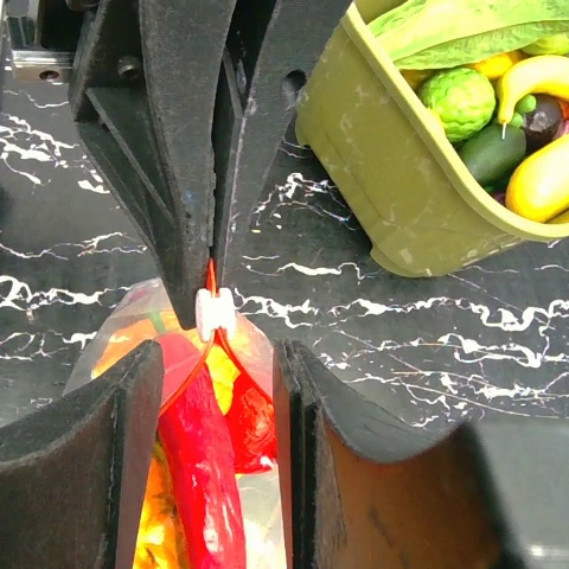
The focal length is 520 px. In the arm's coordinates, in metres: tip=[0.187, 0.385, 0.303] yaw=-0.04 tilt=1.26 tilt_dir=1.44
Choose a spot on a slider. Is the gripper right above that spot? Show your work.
Slider: pixel (213, 311)
Where the gripper would land: (216, 349)
Gap right in the picture ≈ -0.001 m
Gap up in the picture ≈ 0.011 m
Picture right, in the arm's axes = (cos(yaw), sin(yaw)) = (cos(-0.04), sin(-0.04)) = (0.999, -0.040)
Picture up, in the arm's axes = (-sin(yaw), cos(yaw)) = (0.040, 0.999)
Move = gap right × picture right + gap up × picture up = -0.001 × (0.999, -0.040) + 0.011 × (0.040, 0.999) = (-0.001, 0.011) m
Goal = tip + move = (0.187, 0.385) + (-0.001, 0.011) = (0.186, 0.396) m
Distance to move = √((-0.001)² + 0.011²) = 0.011 m
Lined up (within 0.02 m)? 0.011 < 0.02, so yes
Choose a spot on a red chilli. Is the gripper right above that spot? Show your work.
Red chilli: pixel (204, 464)
Where the gripper would land: (216, 349)
Gap right in the picture ≈ 0.012 m (measured in the arm's xy plane; from this camera angle, the point appears left of the landing spot)
Gap up in the picture ≈ -0.028 m
Picture right, in the arm's axes = (cos(yaw), sin(yaw)) = (cos(-0.04), sin(-0.04)) = (0.999, -0.040)
Picture up, in the arm's axes = (-sin(yaw), cos(yaw)) = (0.040, 0.999)
Move = gap right × picture right + gap up × picture up = 0.012 × (0.999, -0.040) + (-0.028) × (0.040, 0.999) = (0.011, -0.028) m
Goal = tip + move = (0.187, 0.385) + (0.011, -0.028) = (0.198, 0.357) m
Distance to move = √(0.011² + (-0.028)²) = 0.030 m
Lined up (within 0.02 m)? 0.030 ≥ 0.02, so no
